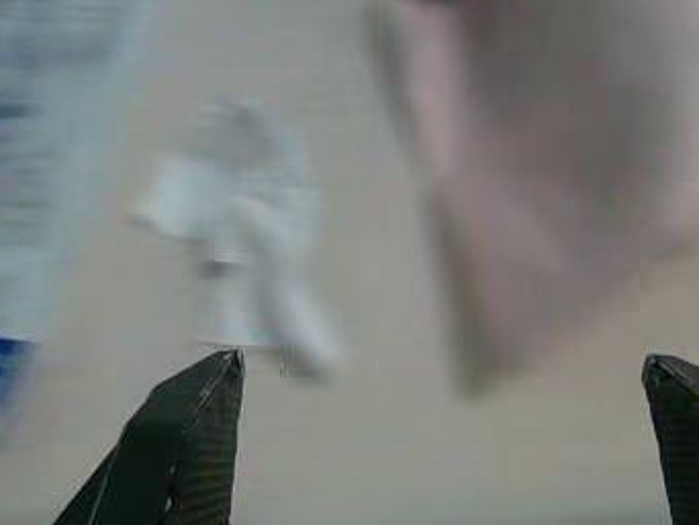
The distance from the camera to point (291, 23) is 462 millimeters.
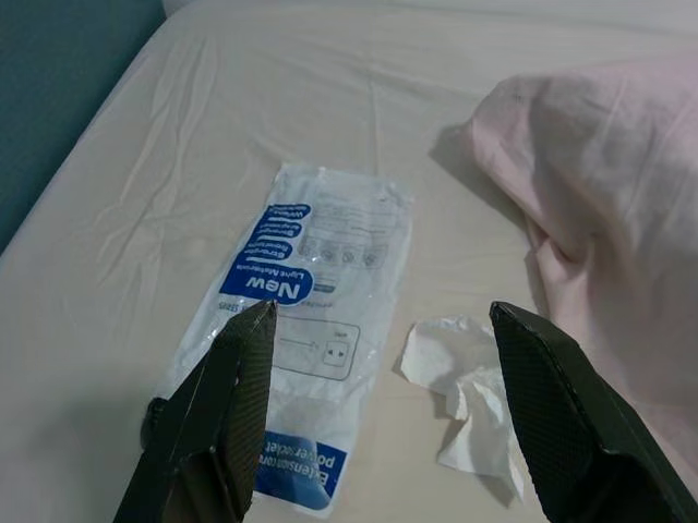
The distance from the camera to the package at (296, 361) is 376 millimeters.
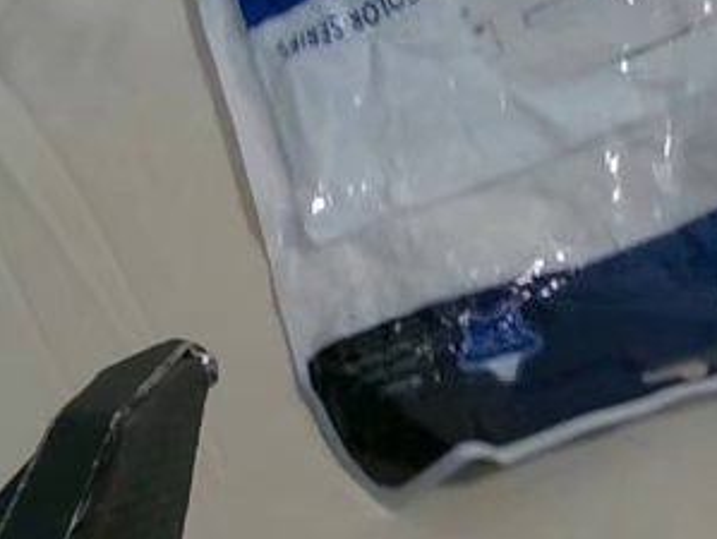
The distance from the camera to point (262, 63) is 287 millimeters.
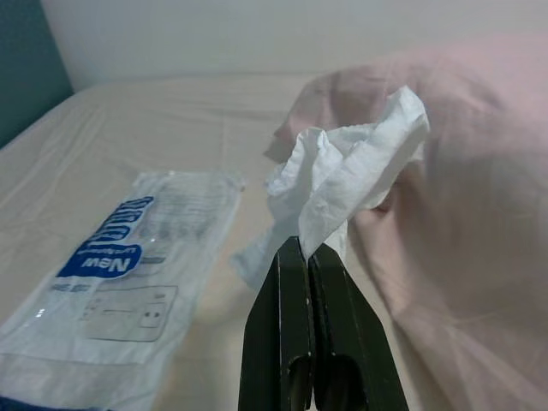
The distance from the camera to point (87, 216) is 428 millimeters.
